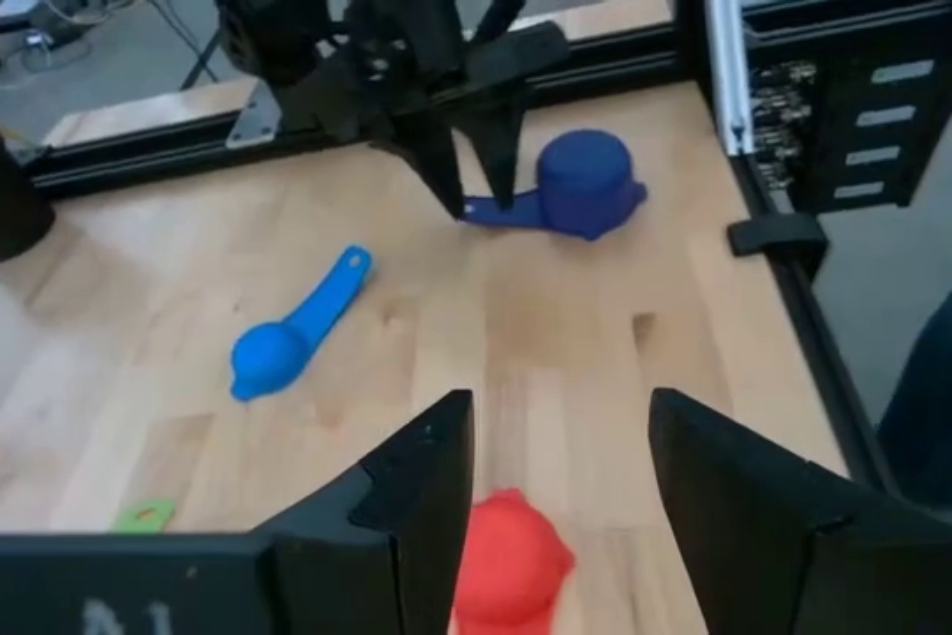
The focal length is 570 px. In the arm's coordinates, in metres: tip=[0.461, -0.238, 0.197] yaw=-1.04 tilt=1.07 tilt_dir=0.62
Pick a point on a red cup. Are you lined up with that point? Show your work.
Red cup: pixel (508, 556)
Spot straight below the gripper: below the picture
Offset right in the picture ≈ -0.040 m
Offset up in the picture ≈ 0.030 m
Picture right, in the arm's axes = (cos(yaw), sin(yaw)) = (cos(-1.04), sin(-1.04)) = (0.506, -0.862)
Picture up, in the arm's axes = (-sin(yaw), cos(yaw)) = (0.862, 0.506)
Move = offset right × picture right + offset up × picture up = -0.040 × (0.506, -0.862) + 0.030 × (0.862, 0.506) = (0.006, 0.050) m
Target = tip + move = (0.461, -0.238) + (0.006, 0.050) = (0.467, -0.188) m
Length of the move = √(0.006² + 0.050²) = 0.050 m
Lined up (within 0.02 m)? 0.050 ≥ 0.02, so no
